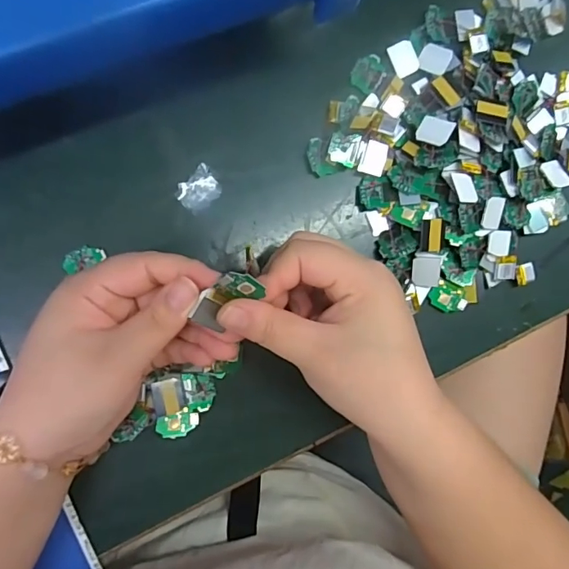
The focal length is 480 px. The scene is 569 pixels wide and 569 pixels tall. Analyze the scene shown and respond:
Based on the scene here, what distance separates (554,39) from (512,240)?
0.15 meters

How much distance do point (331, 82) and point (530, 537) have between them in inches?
12.20

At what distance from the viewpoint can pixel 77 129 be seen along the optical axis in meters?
0.29

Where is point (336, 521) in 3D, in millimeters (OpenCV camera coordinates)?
(39, 179, 360)

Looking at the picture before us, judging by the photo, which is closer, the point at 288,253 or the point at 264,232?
the point at 288,253

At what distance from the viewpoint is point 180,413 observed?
299mm

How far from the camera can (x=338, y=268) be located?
234 millimetres

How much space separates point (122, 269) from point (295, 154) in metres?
0.14

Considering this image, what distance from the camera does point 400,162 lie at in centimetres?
32.1

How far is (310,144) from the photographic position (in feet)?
1.04

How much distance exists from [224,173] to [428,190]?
0.14 metres

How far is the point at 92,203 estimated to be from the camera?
29.9 cm

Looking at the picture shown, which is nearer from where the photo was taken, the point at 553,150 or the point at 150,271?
the point at 150,271

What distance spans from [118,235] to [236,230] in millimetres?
74

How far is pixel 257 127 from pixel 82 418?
0.673 feet

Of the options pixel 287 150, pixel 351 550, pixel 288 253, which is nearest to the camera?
pixel 288 253

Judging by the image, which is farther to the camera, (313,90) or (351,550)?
(313,90)

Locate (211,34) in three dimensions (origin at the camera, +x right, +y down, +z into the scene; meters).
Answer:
(-0.047, -0.160, 0.306)

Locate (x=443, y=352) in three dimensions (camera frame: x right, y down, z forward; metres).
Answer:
(0.113, 0.049, 0.340)

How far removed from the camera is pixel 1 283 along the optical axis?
290 millimetres

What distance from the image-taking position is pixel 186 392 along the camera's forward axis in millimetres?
301

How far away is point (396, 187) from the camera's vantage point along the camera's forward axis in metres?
0.32

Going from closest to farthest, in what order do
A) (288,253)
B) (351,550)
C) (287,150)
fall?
1. (288,253)
2. (351,550)
3. (287,150)
